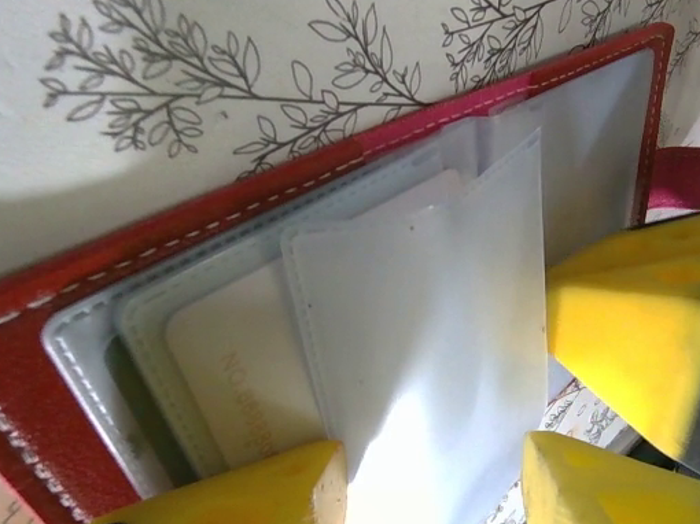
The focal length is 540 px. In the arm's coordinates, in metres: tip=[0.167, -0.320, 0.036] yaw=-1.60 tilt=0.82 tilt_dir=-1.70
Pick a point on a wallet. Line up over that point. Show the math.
Wallet: pixel (605, 172)
Going straight down, the gripper lands at: (388, 427)
Offset right in the image: about 0.085 m
Offset up in the image: about 0.026 m
Image right, in the arm's axes = (cos(yaw), sin(yaw)) = (cos(-1.60), sin(-1.60)) = (-0.029, -1.000)
Image up, in the arm's axes = (-sin(yaw), cos(yaw)) = (1.000, -0.029)
Move = offset right * image right + offset up * image up = 0.085 * (-0.029, -1.000) + 0.026 * (1.000, -0.029) = (0.024, -0.086) m
Goal = tip + move = (0.167, -0.320) + (0.024, -0.086) = (0.191, -0.406) m
Distance to move = sqrt(0.024^2 + (-0.086)^2) = 0.089 m
Lined up before moving (within 0.02 m)? 0.089 >= 0.02, so no
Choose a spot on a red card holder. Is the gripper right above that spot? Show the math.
Red card holder: pixel (39, 439)
Going straight down, the gripper lands at: (388, 427)
Offset right in the image: about -0.047 m
Offset up in the image: about 0.029 m, after correcting for the viewing angle (in raw pixels, the point is below the landing spot)
Image right, in the arm's axes = (cos(yaw), sin(yaw)) = (cos(-1.60), sin(-1.60)) = (-0.029, -1.000)
Image up, in the arm's axes = (-sin(yaw), cos(yaw)) = (1.000, -0.029)
Move = offset right * image right + offset up * image up = -0.047 * (-0.029, -1.000) + 0.029 * (1.000, -0.029) = (0.030, 0.046) m
Goal = tip + move = (0.167, -0.320) + (0.030, 0.046) = (0.197, -0.274) m
Distance to move = sqrt(0.030^2 + 0.046^2) = 0.055 m
Lined up (within 0.02 m)? 0.055 >= 0.02, so no
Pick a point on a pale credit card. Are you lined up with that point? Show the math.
Pale credit card: pixel (234, 340)
Going straight down, the gripper lands at: (388, 427)
Offset right in the image: about -0.022 m
Offset up in the image: about 0.031 m
Image right, in the arm's axes = (cos(yaw), sin(yaw)) = (cos(-1.60), sin(-1.60)) = (-0.029, -1.000)
Image up, in the arm's axes = (-sin(yaw), cos(yaw)) = (1.000, -0.029)
Move = offset right * image right + offset up * image up = -0.022 * (-0.029, -1.000) + 0.031 * (1.000, -0.029) = (0.032, 0.021) m
Goal = tip + move = (0.167, -0.320) + (0.032, 0.021) = (0.199, -0.299) m
Distance to move = sqrt(0.032^2 + 0.021^2) = 0.038 m
Lined up (within 0.02 m)? 0.038 >= 0.02, so no
